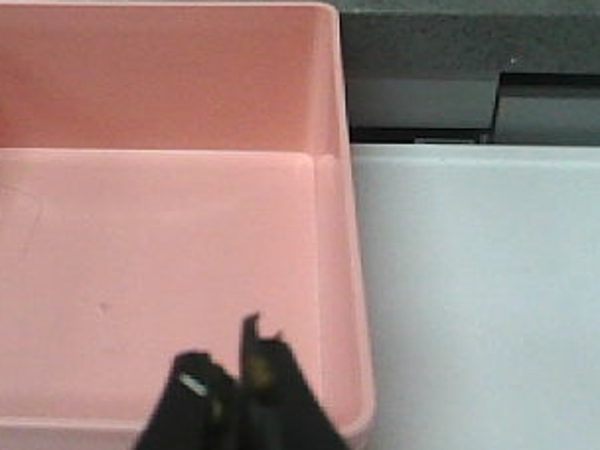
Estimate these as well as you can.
Input: Along the viewing direction, how far away is point (38, 383)? A rough figure will do.
Output: 448 millimetres
Input: Need depth of point (164, 160) from the camera. A rough figure will do.
Output: 600 millimetres
Input: Distance of point (407, 449) from the lens? A rough figure will do.
Output: 436 millimetres
Input: camera to point (125, 72) distance pls
A rough figure will do.
Output: 572 millimetres
